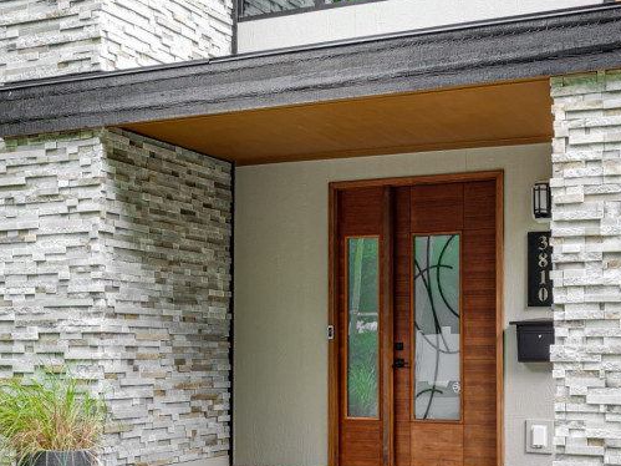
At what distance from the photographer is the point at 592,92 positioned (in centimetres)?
556

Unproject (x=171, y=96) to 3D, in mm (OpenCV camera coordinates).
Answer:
(-832, -813, 6383)

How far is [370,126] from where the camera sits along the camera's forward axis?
273 inches

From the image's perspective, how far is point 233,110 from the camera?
629cm

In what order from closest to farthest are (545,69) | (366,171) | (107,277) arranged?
1. (545,69)
2. (107,277)
3. (366,171)

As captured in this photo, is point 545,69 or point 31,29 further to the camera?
point 31,29

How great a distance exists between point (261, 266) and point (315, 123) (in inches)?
67.0

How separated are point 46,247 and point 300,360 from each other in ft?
7.31

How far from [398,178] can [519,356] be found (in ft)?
5.02

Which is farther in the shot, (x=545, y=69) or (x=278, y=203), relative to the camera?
(x=278, y=203)

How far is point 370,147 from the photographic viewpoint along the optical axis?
7.69 m

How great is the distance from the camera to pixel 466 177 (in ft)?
25.2

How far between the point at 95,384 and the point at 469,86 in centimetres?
282

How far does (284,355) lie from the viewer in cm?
804

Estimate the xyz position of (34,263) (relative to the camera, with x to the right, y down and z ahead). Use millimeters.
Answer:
(-1769, 192, 6731)

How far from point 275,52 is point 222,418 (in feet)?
9.93

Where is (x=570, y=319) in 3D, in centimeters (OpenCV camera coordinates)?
(129, 44, 551)

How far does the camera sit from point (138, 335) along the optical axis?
6926mm

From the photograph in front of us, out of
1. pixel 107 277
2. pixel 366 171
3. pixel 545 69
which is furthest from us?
pixel 366 171

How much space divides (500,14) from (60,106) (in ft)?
9.72

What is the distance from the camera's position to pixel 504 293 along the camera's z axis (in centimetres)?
747

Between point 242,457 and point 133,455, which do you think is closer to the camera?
point 133,455

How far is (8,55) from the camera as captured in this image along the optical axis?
7068 millimetres
